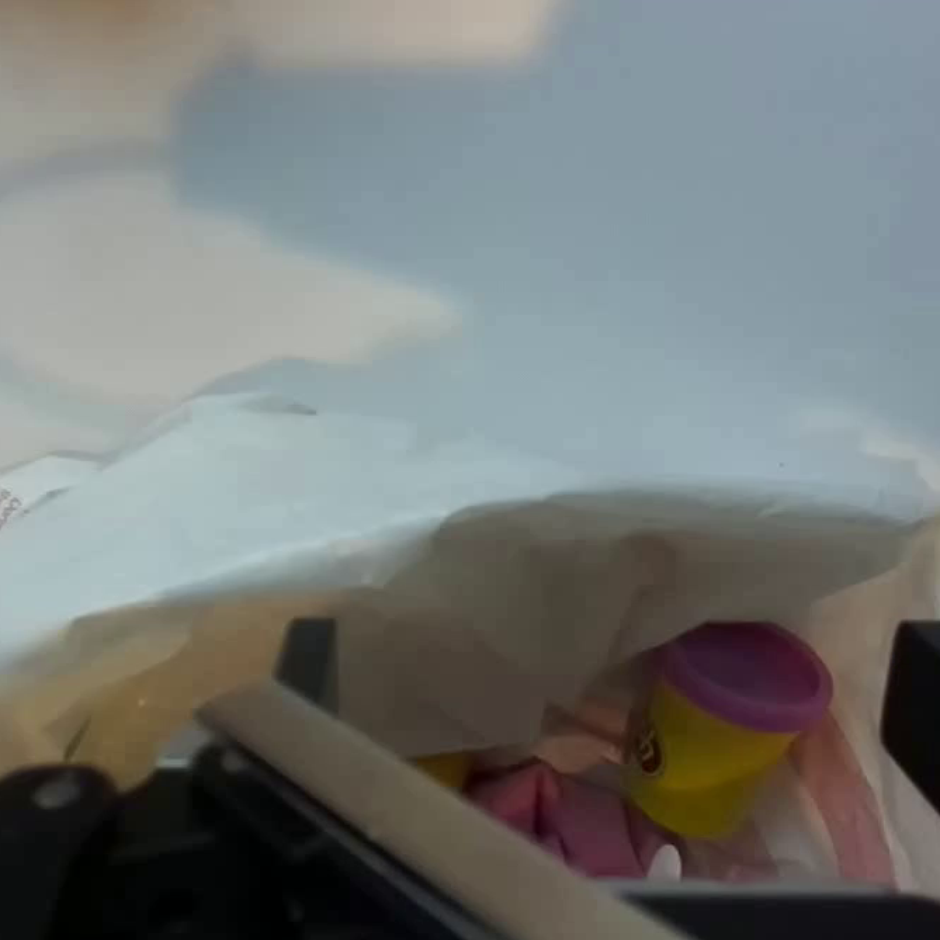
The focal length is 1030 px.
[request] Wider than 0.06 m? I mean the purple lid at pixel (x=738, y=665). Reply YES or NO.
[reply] NO
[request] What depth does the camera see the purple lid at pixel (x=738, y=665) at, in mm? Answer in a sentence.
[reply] The distance between the lens and the purple lid at pixel (x=738, y=665) is 269 mm.
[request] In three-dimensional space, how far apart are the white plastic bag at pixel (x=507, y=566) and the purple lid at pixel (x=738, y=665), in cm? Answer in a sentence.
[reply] The estimated distance from the purple lid at pixel (x=738, y=665) to the white plastic bag at pixel (x=507, y=566) is 7.4 cm.
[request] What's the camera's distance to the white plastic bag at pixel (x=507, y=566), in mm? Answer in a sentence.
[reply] From the viewpoint of this photo, the white plastic bag at pixel (x=507, y=566) is 241 mm away.
